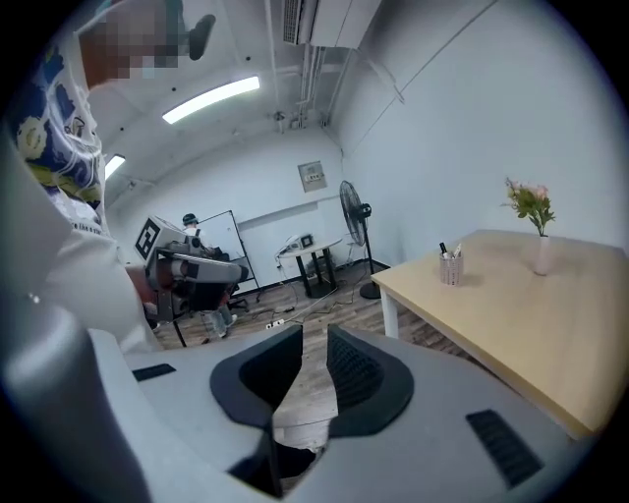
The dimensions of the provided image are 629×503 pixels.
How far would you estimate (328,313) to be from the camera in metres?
1.685

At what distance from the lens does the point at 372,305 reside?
1.594 meters

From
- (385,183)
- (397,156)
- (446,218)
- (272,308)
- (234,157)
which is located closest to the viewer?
(446,218)

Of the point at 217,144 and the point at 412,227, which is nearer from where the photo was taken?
the point at 412,227

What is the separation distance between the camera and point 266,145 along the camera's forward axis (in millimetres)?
2503

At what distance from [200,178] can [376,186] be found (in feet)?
10.862

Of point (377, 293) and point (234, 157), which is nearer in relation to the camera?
point (377, 293)

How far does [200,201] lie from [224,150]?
45.16 inches

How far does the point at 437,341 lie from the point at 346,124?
10.354 feet

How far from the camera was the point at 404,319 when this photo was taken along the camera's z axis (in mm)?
1204

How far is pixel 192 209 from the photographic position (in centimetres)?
247.7

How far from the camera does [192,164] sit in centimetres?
232.2

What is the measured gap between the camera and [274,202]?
8.861ft

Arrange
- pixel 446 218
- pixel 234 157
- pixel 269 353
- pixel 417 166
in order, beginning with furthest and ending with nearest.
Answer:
pixel 234 157, pixel 417 166, pixel 446 218, pixel 269 353

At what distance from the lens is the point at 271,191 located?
2.658 meters

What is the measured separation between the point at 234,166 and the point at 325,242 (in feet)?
7.759

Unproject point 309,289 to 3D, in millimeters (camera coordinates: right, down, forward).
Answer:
(-92, 585, 2247)

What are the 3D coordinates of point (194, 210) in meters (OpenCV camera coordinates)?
(-2.474, -0.837, 2.487)

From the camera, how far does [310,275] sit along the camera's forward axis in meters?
2.727

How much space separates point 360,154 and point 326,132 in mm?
1148

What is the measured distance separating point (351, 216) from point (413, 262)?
1.146 metres

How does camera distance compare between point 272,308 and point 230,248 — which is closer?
point 272,308

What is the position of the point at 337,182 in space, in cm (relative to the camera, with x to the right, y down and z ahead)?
(45.1, -138.8, 278.9)
